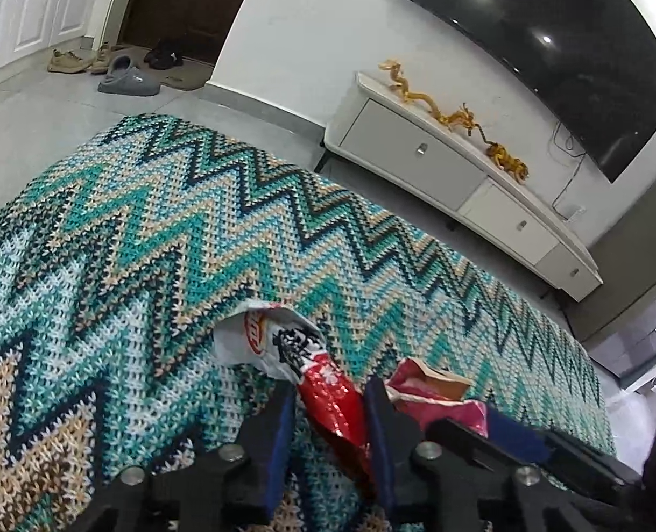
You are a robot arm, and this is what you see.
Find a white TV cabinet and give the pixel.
<464, 183>

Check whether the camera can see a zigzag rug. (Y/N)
Y.

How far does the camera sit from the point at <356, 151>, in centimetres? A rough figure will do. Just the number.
122

